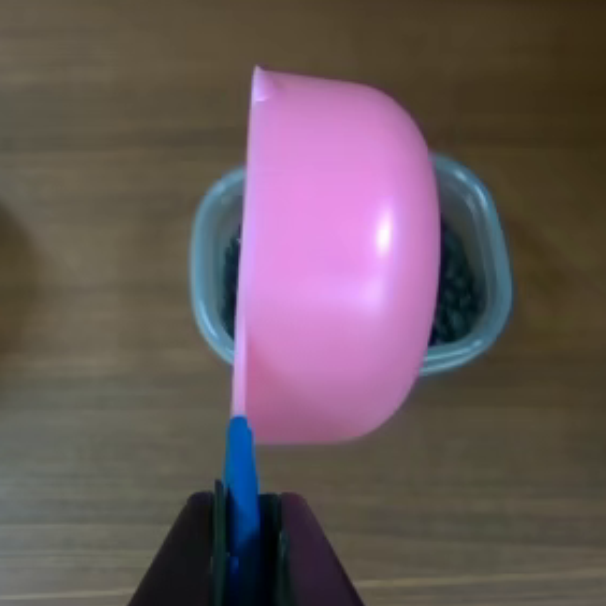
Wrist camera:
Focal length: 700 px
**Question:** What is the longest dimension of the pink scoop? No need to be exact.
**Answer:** I'd say 6 cm.

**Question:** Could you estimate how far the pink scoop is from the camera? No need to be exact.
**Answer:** Around 11 cm.

